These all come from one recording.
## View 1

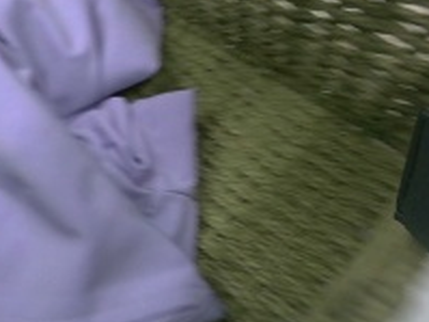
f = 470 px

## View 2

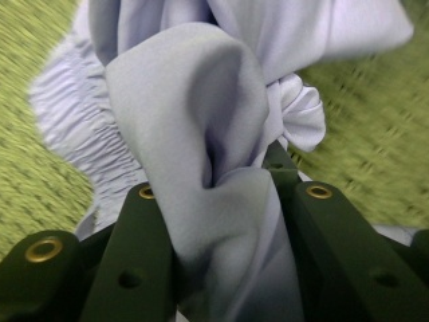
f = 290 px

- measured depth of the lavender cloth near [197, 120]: 6.7 centimetres
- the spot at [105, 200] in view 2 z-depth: 15.9 centimetres
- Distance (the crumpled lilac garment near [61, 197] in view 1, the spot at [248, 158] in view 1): 9.7 centimetres
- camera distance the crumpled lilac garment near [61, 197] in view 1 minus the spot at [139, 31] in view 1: -5.3 centimetres
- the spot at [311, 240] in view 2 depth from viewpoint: 6.7 centimetres
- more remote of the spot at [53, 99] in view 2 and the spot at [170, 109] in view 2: the spot at [53, 99] in view 2
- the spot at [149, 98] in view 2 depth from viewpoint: 6.6 centimetres
